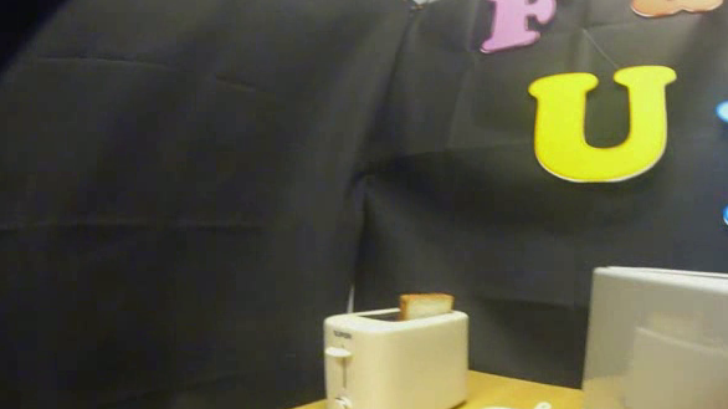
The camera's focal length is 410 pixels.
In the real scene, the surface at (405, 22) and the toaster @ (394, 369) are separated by 115.0 cm, point to point.
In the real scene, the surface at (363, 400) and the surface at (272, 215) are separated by 56.2 cm, point to point.
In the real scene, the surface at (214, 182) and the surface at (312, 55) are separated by 43.0 cm, point to point.
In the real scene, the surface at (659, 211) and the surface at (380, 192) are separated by 64.7 cm, point to point.
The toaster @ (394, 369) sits 45.8 cm from the camera.
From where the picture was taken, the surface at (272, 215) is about 91.3 cm away.
